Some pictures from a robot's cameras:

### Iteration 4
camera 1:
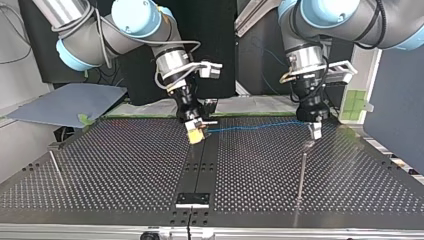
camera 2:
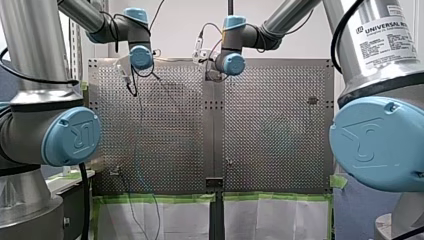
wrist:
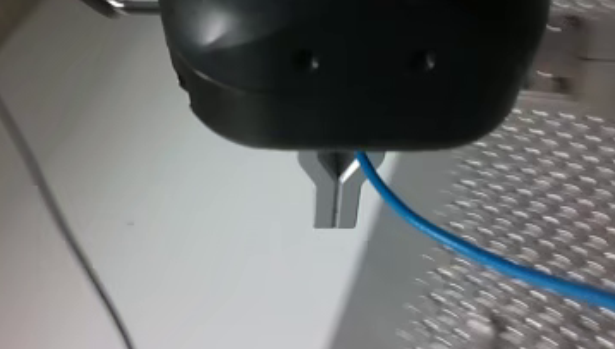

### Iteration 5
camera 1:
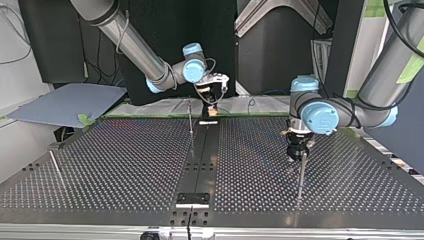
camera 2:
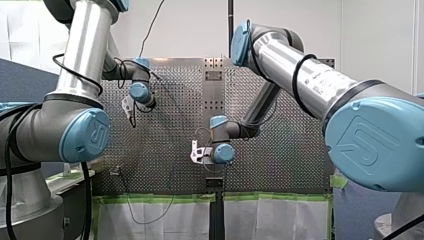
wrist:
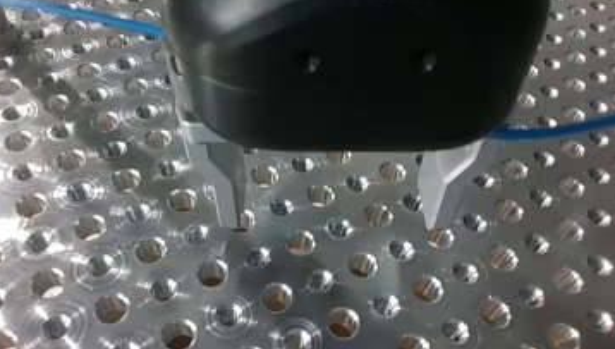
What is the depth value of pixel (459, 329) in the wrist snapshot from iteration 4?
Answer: 34.5 centimeters.
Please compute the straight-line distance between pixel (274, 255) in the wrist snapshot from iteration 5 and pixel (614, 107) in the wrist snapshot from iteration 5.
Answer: 15.8 centimeters.
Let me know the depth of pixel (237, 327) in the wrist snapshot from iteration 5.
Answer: 14.2 centimeters.
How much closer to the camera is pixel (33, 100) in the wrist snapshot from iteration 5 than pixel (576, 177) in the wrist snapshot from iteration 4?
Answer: 20.4 centimeters.
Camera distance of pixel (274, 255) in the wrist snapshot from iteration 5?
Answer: 15.7 centimeters.
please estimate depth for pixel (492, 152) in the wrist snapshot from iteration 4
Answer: 42.4 centimeters.
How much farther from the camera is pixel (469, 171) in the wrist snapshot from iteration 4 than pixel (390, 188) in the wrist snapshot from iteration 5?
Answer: 24.0 centimeters.
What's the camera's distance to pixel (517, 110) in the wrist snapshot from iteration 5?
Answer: 21.0 centimeters.
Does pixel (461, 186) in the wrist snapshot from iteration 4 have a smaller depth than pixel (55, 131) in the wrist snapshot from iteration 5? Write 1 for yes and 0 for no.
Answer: 0
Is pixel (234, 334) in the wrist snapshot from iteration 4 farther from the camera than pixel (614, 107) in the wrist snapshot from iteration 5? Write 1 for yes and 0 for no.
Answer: 1
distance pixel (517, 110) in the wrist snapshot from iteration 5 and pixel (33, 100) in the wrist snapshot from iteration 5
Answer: 18.3 centimeters.
